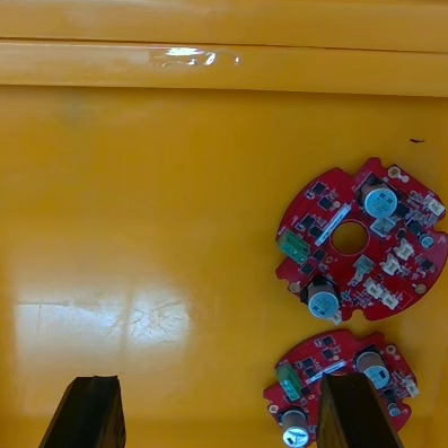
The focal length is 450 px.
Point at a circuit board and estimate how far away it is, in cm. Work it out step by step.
Position in the image: (401, 254)
Opposite edges: (304, 301), (421, 184)
Span in pixels = sqrt((421 - 304)^2 + (301 - 184)^2) = 165 px
Actual span ≈ 8.9 cm
Depth = focal length * actual span / span in pixels = 450 * 8.9 / 165 = 24.3 cm
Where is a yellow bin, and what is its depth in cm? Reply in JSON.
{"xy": [145, 71], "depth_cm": 15.4}
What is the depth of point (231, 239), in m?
0.25
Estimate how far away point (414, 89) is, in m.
0.16
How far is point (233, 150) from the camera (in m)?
0.23
